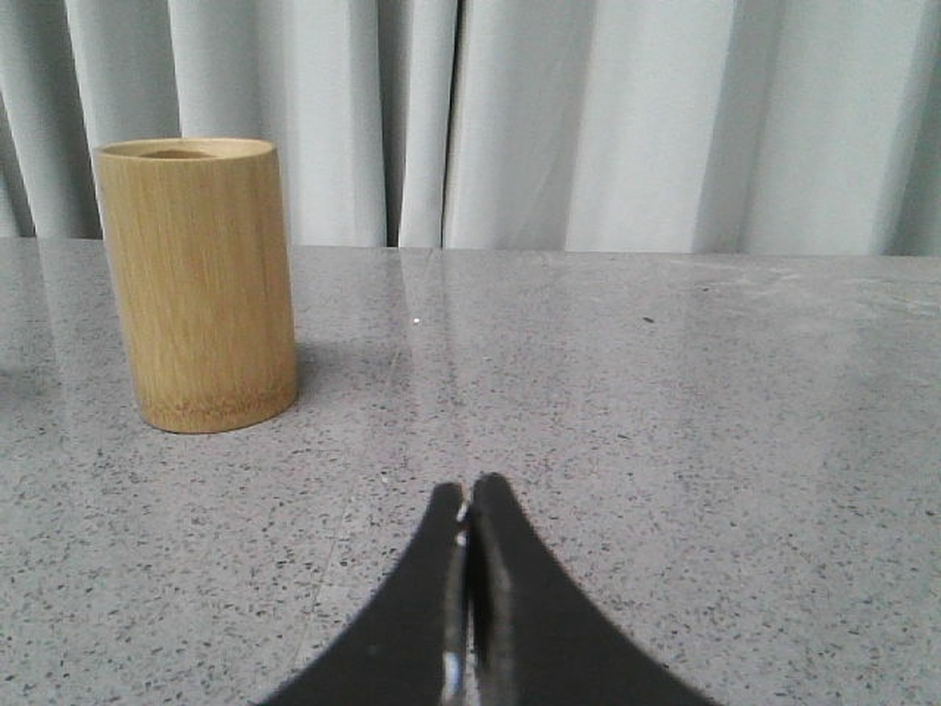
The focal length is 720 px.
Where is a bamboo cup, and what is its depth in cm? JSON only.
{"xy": [194, 219], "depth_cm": 30.7}
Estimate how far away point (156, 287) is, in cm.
31.7
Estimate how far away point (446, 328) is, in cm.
48.5
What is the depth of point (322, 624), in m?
0.232
